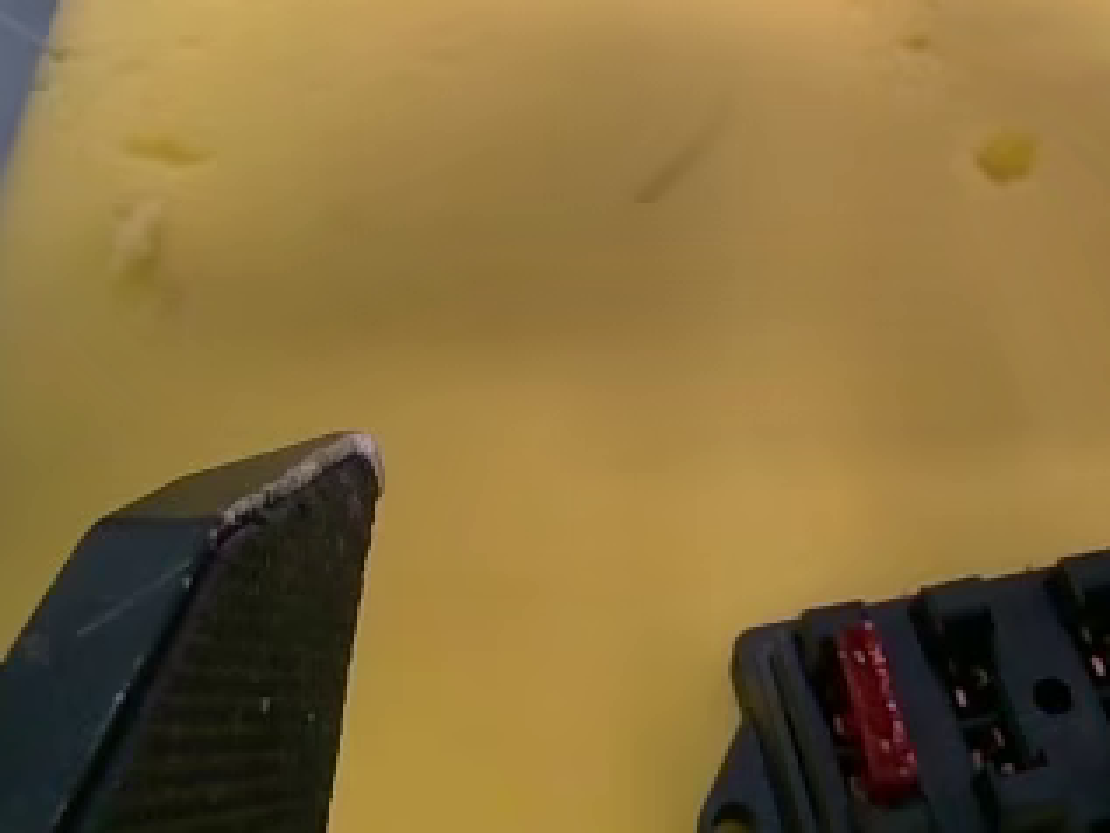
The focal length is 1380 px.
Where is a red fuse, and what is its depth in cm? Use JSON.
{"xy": [873, 712], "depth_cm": 15.2}
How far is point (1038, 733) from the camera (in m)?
0.158
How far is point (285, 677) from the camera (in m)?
0.083
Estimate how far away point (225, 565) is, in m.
0.074
